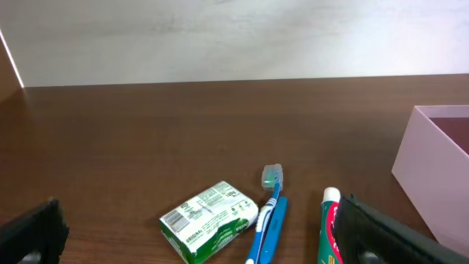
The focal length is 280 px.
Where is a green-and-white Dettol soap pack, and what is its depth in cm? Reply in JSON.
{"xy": [204, 224], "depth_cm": 25.6}
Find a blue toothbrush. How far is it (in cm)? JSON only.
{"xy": [273, 174], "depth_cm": 33.3}
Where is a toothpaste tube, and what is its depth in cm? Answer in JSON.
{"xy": [330, 202], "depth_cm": 28.1}
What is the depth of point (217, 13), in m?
0.56
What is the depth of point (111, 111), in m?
0.55
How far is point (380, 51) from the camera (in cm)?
55.9
